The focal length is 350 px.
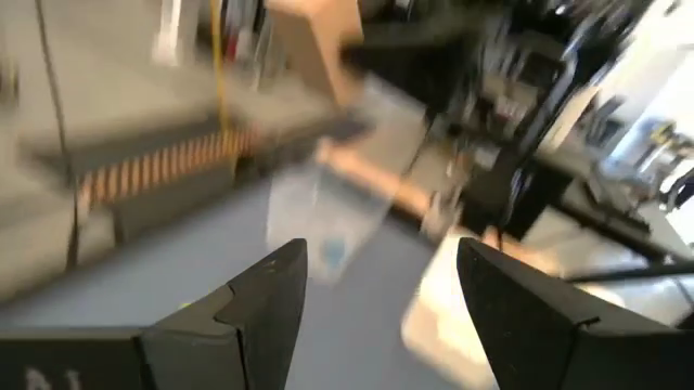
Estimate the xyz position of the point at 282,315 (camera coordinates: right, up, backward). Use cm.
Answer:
(-1.5, -2.7, -8.0)

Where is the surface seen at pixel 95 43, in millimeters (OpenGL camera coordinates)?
(-2294, 1398, -3138)

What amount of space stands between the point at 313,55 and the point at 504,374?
0.508 feet

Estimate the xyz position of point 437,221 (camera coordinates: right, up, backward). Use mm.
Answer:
(174, -46, -699)

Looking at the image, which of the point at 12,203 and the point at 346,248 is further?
the point at 12,203

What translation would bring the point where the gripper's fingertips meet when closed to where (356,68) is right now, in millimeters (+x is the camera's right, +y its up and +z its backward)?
(-7, 87, -75)

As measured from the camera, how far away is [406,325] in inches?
17.14

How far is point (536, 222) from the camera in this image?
97.8 centimetres

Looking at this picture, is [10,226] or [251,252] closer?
[251,252]

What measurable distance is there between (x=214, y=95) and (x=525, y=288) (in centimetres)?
334.2

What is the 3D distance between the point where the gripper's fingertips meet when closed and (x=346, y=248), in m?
0.458

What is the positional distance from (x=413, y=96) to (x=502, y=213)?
48.1cm

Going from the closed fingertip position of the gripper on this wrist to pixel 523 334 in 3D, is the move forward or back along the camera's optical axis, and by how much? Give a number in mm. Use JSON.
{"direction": "back", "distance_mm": 37}

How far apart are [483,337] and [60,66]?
134.94 inches

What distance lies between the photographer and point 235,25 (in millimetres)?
4017

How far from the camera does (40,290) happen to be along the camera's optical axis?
33.0cm

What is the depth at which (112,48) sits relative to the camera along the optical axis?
3.170 meters

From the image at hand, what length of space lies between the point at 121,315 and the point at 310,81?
32.3cm

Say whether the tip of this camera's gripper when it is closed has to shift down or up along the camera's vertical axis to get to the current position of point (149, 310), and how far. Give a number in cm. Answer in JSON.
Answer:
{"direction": "down", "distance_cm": 9.9}

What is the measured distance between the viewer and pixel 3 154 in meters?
1.658

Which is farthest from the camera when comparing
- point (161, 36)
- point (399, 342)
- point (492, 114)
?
point (161, 36)

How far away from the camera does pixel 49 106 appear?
2108 mm

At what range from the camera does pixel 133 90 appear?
2.633 metres

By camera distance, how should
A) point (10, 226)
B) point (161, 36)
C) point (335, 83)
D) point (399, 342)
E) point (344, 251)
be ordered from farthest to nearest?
point (161, 36) > point (10, 226) > point (344, 251) > point (399, 342) > point (335, 83)

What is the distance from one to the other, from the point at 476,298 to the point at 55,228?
5.975 ft

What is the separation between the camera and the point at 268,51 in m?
4.236

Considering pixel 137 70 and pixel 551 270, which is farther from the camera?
pixel 137 70
